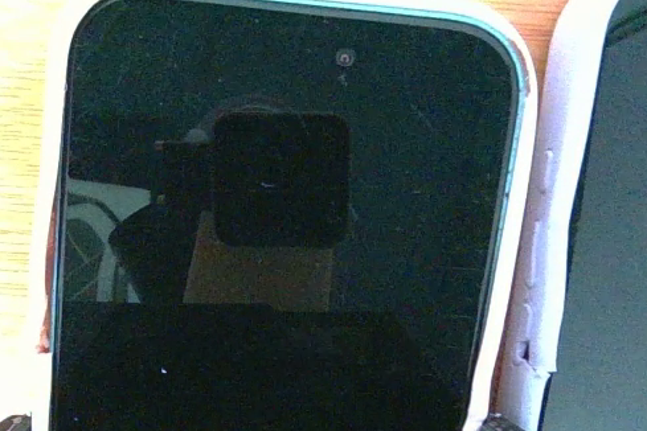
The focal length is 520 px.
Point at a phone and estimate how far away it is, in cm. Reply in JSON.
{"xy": [285, 175], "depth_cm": 8.6}
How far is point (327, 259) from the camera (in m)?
0.088
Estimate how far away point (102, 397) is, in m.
0.087
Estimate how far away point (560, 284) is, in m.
0.087
